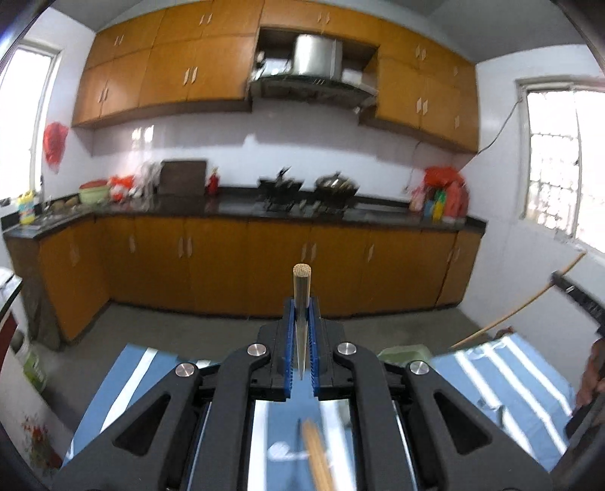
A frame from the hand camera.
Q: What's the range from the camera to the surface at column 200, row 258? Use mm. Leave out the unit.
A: 1365
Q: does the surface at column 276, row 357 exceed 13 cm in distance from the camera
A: no
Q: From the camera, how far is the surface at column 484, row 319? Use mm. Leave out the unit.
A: 1514
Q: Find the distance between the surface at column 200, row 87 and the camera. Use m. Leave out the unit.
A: 1.195
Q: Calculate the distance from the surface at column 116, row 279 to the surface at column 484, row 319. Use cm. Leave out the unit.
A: 301.8
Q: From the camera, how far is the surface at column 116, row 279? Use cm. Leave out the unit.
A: 131.2
